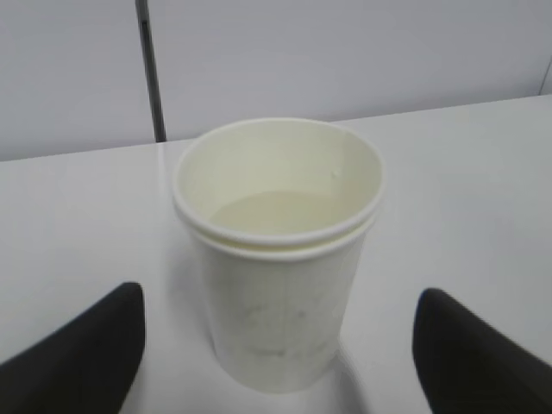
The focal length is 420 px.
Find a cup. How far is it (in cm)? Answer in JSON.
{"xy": [279, 196], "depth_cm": 18.5}
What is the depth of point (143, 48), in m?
0.30
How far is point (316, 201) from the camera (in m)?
0.18
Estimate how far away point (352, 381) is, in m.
0.17
